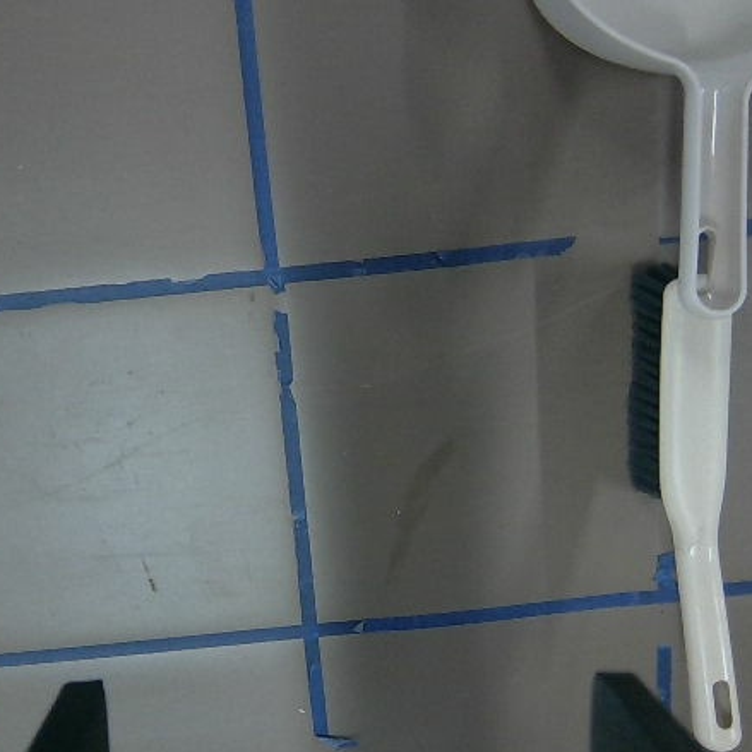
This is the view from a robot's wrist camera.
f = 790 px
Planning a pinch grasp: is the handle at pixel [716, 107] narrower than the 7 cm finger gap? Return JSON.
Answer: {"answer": true}
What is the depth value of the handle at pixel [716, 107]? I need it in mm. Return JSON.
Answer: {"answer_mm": 404}
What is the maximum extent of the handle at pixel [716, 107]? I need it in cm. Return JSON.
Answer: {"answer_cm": 11.9}
